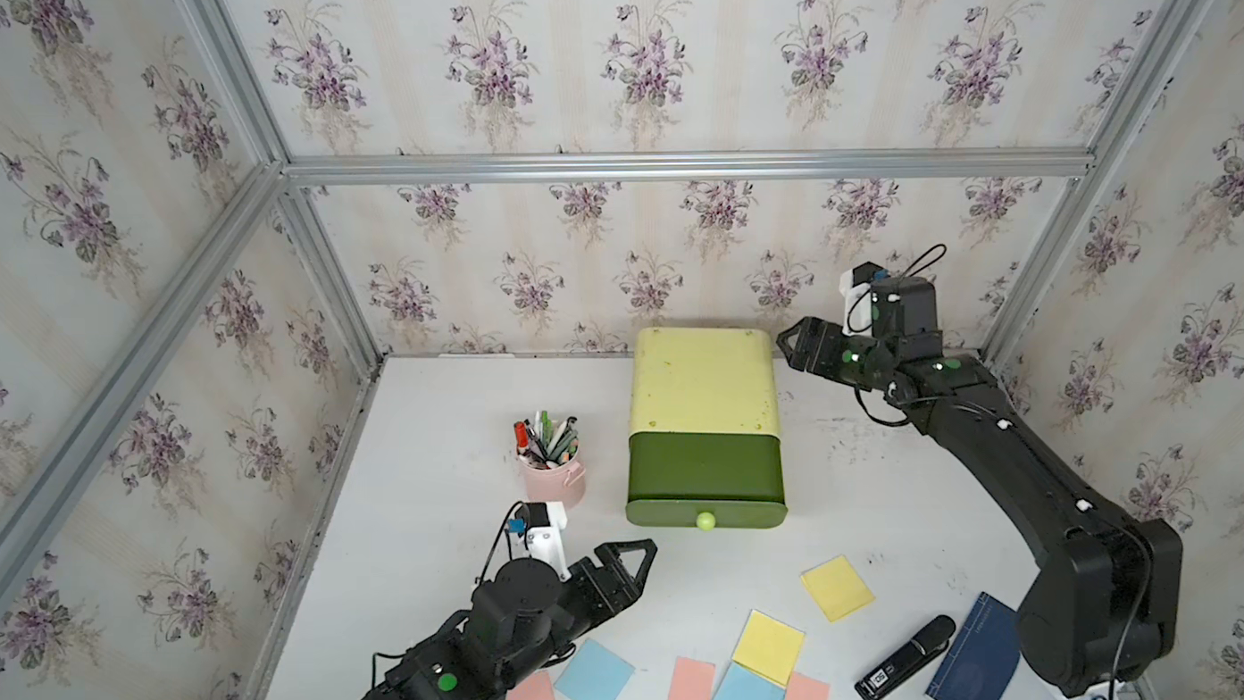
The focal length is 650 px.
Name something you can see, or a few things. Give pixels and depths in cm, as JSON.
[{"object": "dark blue notebook", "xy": [975, 668], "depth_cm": 85.5}, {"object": "pens in cup", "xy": [540, 440], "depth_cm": 98.4}]
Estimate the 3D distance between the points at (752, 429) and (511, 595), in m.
0.400
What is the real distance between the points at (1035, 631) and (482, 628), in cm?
44.5
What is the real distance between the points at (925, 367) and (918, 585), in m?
0.431
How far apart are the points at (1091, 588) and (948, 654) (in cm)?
45.8
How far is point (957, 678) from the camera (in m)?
0.847
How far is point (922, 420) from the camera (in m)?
0.631
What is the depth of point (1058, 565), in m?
0.477
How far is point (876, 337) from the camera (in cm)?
70.3
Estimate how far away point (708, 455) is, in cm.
87.0
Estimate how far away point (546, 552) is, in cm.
68.4
